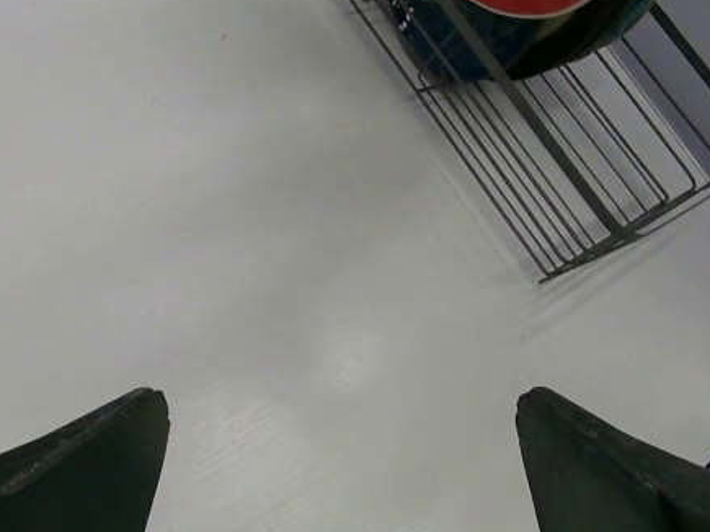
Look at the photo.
farther target (point 328,451, point 585,110): point 585,110
point 637,263 camera depth (cm): 59.5
distance point 328,451 to point 20,230 (cm): 22.8
deeper of point 265,243 and point 443,119: point 443,119
estimated depth of point 20,230 (cm): 38.5
depth of point 465,449 (cm): 43.2
point 265,243 to point 585,110 dist (cm): 40.5
